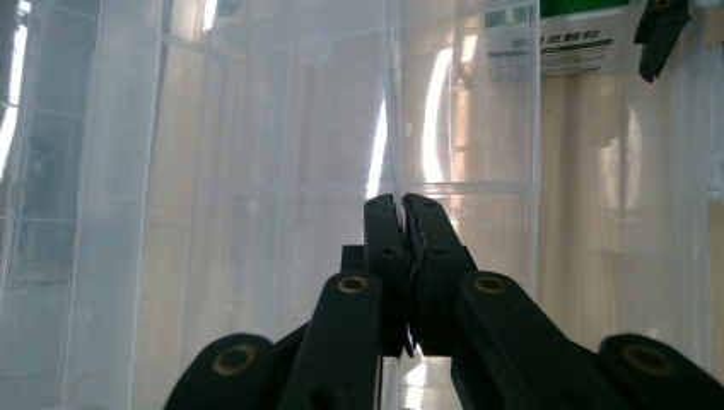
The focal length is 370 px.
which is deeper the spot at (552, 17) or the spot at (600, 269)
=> spot at (600, 269)
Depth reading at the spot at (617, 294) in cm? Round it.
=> 24
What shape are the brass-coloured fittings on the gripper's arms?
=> Round, like rings
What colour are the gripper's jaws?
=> Black
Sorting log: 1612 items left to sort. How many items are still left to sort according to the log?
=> 1612 items
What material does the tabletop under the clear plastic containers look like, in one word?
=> Wood
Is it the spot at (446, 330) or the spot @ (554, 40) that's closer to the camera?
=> spot at (446, 330)
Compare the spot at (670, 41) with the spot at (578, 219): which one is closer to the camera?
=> spot at (670, 41)
